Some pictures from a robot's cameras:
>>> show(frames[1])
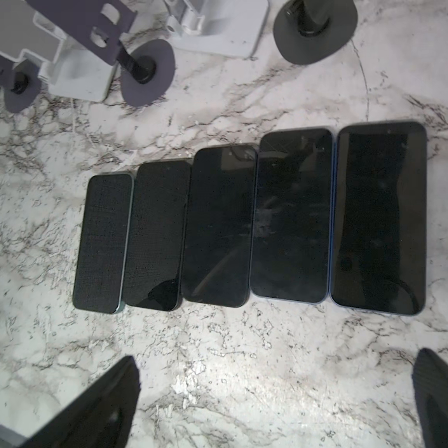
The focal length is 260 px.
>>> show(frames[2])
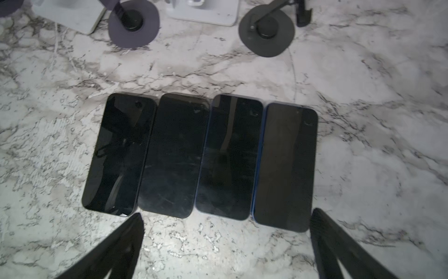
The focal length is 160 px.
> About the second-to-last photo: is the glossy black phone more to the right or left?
Right.
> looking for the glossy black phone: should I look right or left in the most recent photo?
Left.
